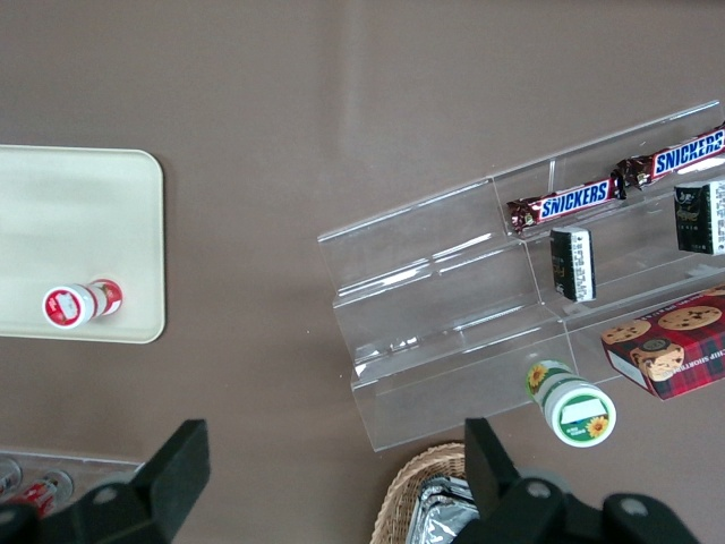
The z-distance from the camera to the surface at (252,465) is 63.0 cm.
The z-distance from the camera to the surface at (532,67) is 53.5 cm.
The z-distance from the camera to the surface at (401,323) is 58.2 cm.
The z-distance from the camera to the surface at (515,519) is 9.1 cm.
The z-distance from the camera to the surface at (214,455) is 65.0 cm.
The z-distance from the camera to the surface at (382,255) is 57.3 cm.
